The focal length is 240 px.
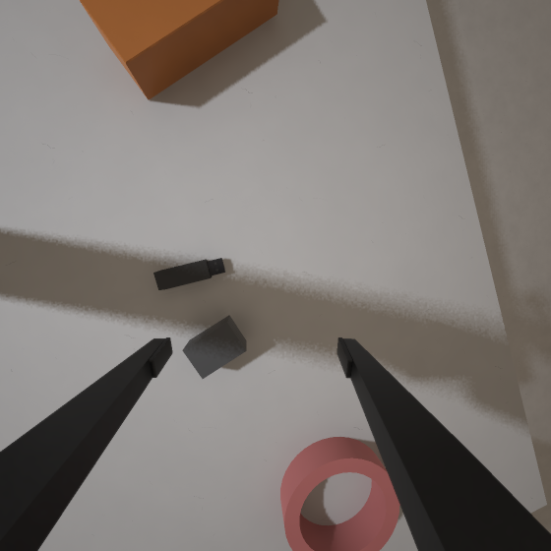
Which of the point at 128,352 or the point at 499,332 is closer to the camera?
the point at 128,352

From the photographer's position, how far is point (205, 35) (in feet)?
0.538

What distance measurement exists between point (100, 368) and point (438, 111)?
0.358m

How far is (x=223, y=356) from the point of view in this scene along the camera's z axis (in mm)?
179

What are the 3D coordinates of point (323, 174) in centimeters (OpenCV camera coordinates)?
(4.0, -8.5, 20.1)

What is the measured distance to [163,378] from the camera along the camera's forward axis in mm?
197

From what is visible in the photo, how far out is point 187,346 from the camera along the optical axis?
0.581 feet

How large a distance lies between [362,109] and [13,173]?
274mm

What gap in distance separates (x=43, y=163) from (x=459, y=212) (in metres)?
0.343

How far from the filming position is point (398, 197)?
0.211 m

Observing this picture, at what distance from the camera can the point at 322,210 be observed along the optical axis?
203 mm

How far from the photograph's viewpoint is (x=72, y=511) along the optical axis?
0.196 metres

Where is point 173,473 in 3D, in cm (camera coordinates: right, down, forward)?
(-8.7, 17.0, 20.4)

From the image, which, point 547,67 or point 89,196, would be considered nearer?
point 89,196

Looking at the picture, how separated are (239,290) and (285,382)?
0.298ft

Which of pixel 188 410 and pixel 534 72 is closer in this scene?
pixel 188 410

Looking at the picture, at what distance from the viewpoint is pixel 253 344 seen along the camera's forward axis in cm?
20.5
